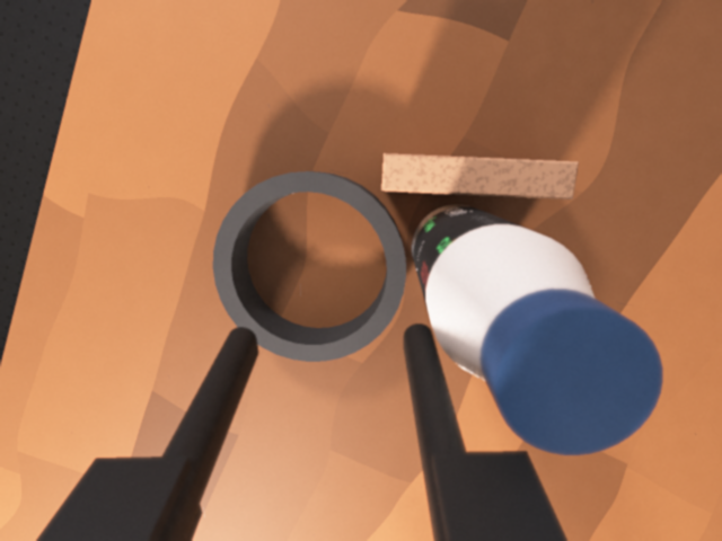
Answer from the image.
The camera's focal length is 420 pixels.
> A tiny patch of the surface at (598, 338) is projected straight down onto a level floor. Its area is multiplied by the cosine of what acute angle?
about 0°
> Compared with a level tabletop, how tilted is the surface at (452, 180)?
about 0°
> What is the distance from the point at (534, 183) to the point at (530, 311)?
about 11cm
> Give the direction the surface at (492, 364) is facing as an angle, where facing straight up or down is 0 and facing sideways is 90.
about 89°
